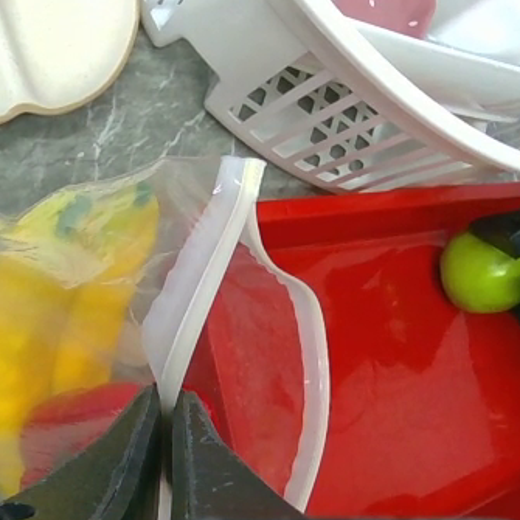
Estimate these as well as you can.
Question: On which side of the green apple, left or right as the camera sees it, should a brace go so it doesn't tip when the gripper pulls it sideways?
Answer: Left

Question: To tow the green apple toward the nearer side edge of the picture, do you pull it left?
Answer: No

